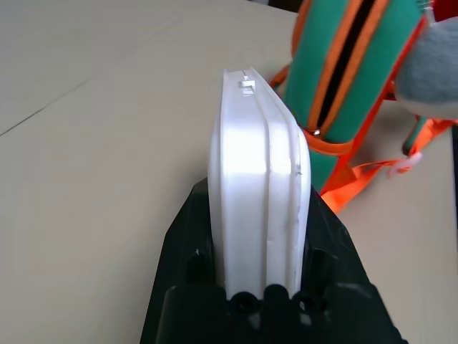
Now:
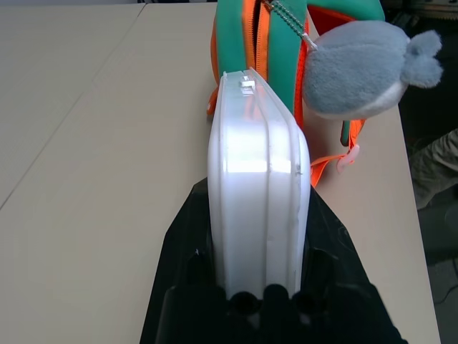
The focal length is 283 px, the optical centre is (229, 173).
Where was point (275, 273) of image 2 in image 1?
moved
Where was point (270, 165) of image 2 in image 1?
moved
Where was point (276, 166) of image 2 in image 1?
moved
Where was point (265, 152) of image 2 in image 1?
moved
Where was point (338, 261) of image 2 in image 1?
on the gripper
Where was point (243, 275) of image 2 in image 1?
moved
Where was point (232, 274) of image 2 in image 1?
moved
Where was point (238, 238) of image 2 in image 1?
moved
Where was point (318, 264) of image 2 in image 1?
on the gripper
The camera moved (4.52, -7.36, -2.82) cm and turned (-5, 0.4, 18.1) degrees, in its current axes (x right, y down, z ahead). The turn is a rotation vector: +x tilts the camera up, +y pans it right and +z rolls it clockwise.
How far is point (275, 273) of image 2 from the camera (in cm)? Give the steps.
In image 1: it moved, so can't triangulate
Estimated depth ≈ 7.9 cm
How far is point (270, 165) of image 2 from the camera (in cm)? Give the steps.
In image 1: it moved, so can't triangulate
Estimated depth ≈ 7.2 cm
